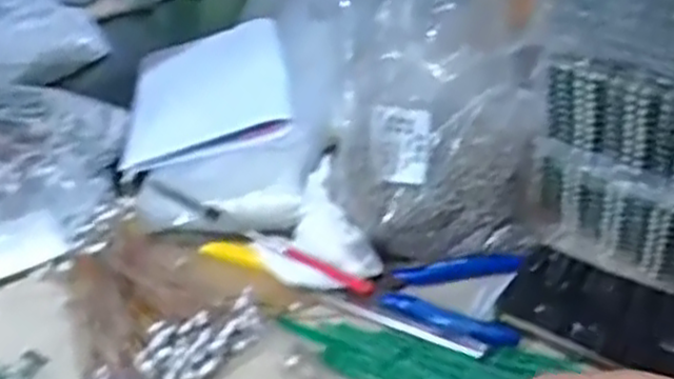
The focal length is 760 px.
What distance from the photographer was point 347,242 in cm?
51.4

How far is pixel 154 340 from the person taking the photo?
471 millimetres

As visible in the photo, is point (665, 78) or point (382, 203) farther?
point (382, 203)

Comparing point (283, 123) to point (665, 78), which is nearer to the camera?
point (665, 78)

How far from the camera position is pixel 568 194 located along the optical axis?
52.7 centimetres

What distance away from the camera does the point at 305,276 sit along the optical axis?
516 mm

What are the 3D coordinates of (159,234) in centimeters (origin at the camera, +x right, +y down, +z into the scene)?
(-13.3, 3.4, 57.1)

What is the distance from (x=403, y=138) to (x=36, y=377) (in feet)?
0.928

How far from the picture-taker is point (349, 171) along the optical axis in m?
0.517

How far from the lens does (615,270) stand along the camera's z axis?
1.695ft

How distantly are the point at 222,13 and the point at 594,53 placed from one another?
0.720 m

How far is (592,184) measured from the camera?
49.4 cm

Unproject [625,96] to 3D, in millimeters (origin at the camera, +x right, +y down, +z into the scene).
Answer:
(166, -54, 439)

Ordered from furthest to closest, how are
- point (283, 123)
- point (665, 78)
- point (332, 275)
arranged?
point (283, 123) → point (332, 275) → point (665, 78)

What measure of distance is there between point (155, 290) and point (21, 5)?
52.9 cm

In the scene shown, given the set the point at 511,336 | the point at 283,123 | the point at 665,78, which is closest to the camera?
the point at 665,78

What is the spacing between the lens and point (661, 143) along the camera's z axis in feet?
1.456

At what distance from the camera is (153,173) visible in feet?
2.057

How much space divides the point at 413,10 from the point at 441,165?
0.113 m

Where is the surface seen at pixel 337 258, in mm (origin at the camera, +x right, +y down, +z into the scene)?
(0, 47, 519)

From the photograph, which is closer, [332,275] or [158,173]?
[332,275]

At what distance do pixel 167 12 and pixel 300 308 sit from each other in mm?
638

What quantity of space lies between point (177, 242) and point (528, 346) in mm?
263
